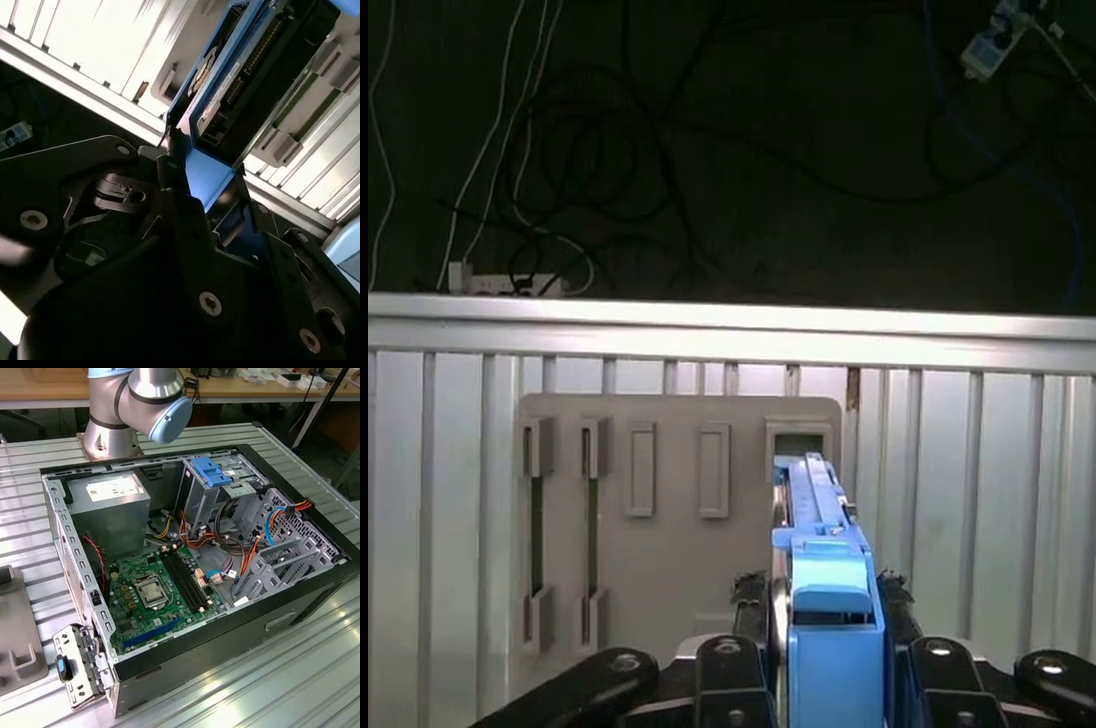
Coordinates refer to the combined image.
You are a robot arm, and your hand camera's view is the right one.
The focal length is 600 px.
Tell me how far into the scene the disk @ (814, 506) sits, measured from the camera.
A) 18cm
B) 41cm
C) 12cm
D) 27cm
Answer: A)
What's the depth to the grey holder @ (672, 501)?
A) 20cm
B) 39cm
Answer: B)
Find the depth of the surface at (946, 570).
A) 38cm
B) 20cm
Answer: A)
Find the distance between the ribbed worktop @ (1052, 501) and the camera.
A) 10cm
B) 5cm
C) 38cm
D) 19cm
Answer: C)
At what distance from the camera does the surface at (1004, 188) appear?
A) 69cm
B) 118cm
Answer: B)
